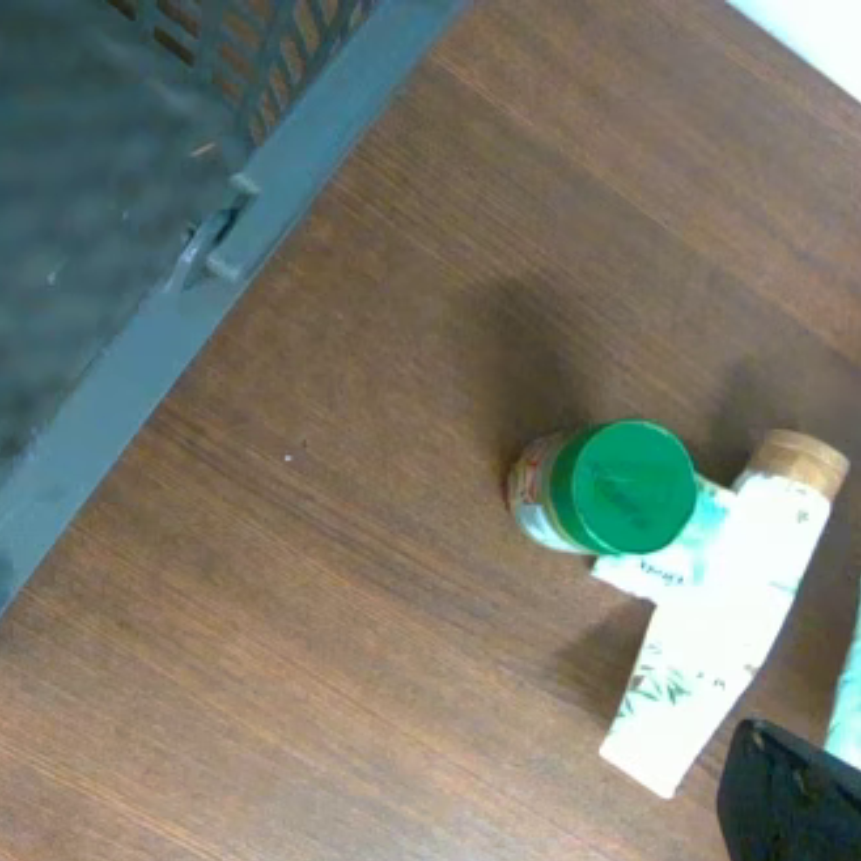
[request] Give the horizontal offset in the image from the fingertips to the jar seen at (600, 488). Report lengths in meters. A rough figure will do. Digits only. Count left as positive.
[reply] -0.14
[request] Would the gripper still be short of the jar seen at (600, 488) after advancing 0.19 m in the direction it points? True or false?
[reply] True.
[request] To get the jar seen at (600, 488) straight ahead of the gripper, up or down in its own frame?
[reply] down
